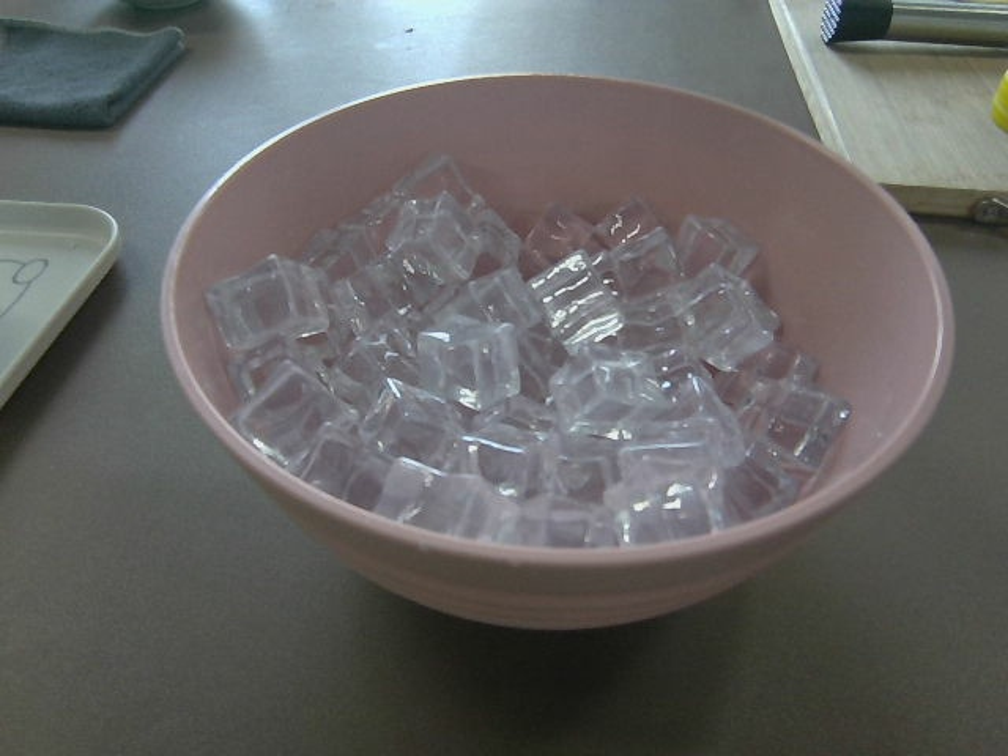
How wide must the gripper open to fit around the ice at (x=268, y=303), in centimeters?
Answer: around 2.0 cm
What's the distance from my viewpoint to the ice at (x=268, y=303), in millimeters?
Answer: around 204 mm
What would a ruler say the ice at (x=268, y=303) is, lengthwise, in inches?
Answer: around 1.2 in
